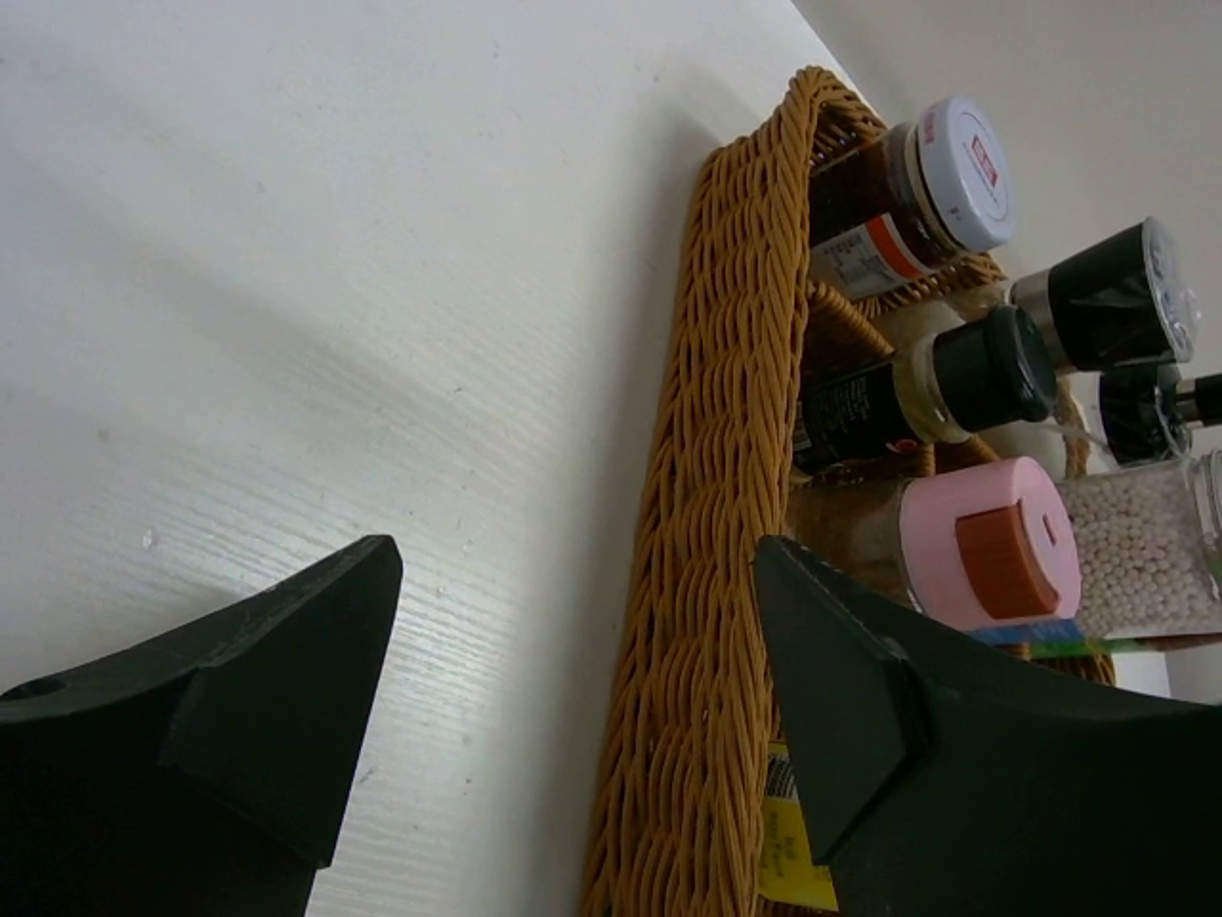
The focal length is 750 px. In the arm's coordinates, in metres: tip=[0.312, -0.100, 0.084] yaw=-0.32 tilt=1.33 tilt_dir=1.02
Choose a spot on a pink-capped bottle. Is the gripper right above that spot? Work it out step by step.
Pink-capped bottle: pixel (982, 547)
Going straight down, the gripper lands at: (395, 601)
Gap right in the picture ≈ 0.114 m
Gap up in the picture ≈ 0.013 m
Picture right, in the arm's axes = (cos(yaw), sin(yaw)) = (cos(-0.32), sin(-0.32)) = (0.949, -0.315)
Picture up, in the arm's axes = (-sin(yaw), cos(yaw)) = (0.315, 0.949)
Move = gap right × picture right + gap up × picture up = 0.114 × (0.949, -0.315) + 0.013 × (0.315, 0.949) = (0.112, -0.024) m
New position = tip + move = (0.312, -0.100) + (0.112, -0.024) = (0.424, -0.124) m
Length of the move = √(0.112² + (-0.024)²) = 0.115 m
Lined up (within 0.02 m)? 0.115 ≥ 0.02, so no
